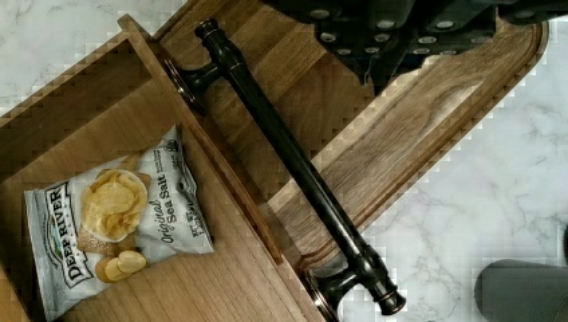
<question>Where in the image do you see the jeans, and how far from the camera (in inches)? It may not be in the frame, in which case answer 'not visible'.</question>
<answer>not visible</answer>
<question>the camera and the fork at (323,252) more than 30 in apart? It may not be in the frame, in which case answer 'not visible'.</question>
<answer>not visible</answer>
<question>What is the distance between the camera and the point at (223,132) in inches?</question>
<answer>17.5 in or so.</answer>
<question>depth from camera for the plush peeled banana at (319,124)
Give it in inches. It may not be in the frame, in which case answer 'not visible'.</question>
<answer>not visible</answer>
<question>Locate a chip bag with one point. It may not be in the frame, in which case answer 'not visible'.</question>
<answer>(121,222)</answer>
